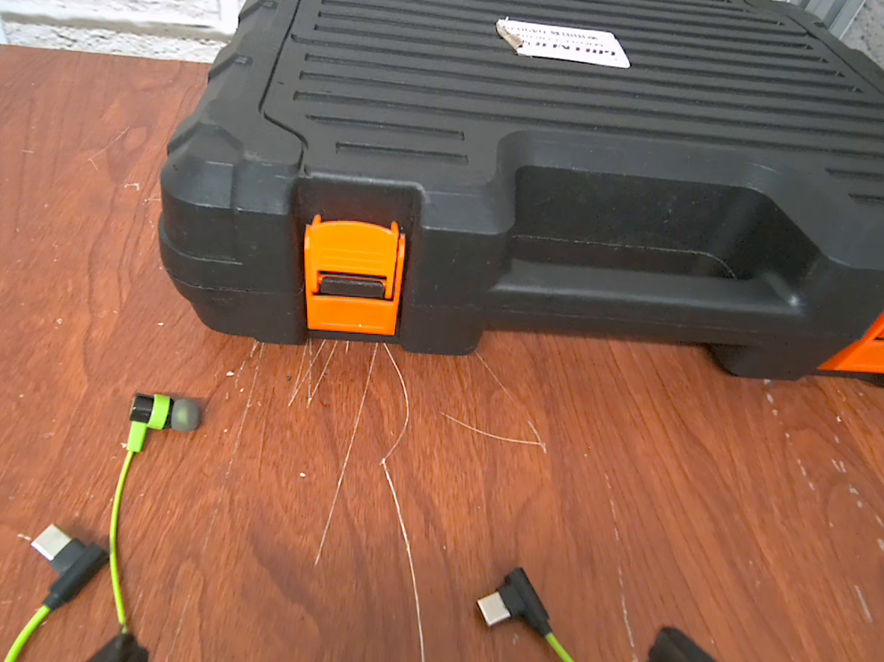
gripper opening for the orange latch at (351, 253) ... 34 millimetres
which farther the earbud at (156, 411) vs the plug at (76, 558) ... the earbud
